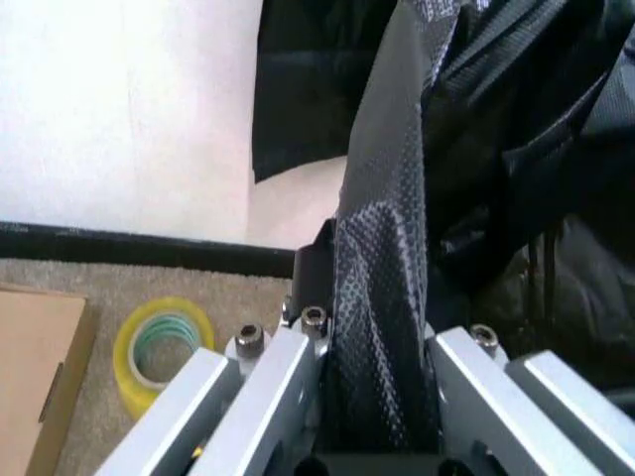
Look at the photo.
<question>From where the camera sits, does the point at (x=183, y=318) lie nearer than the point at (x=381, y=274)?</question>
<answer>No</answer>
<question>how far away is the point at (x=54, y=228) from the camera in this shot
Answer in centimetres.</question>
<answer>46.8</answer>
<question>Depth estimate for the point at (x=228, y=298), please. Answer in centimetres.</question>
<answer>54.3</answer>
<question>Estimate the camera's range to the point at (x=186, y=47). Answer in centimetres.</question>
<answer>35.1</answer>
<question>Report the depth value at the point at (x=318, y=364). Answer in centimetres.</question>
<answer>9.1</answer>
<question>How far do you reckon the point at (x=381, y=274) is from the point at (x=236, y=249), in centimetres?</question>
<answer>48.7</answer>
<question>Work out how far the point at (x=236, y=249) is from the camera's viewpoint. Answer in centimetres.</question>
<answer>54.8</answer>
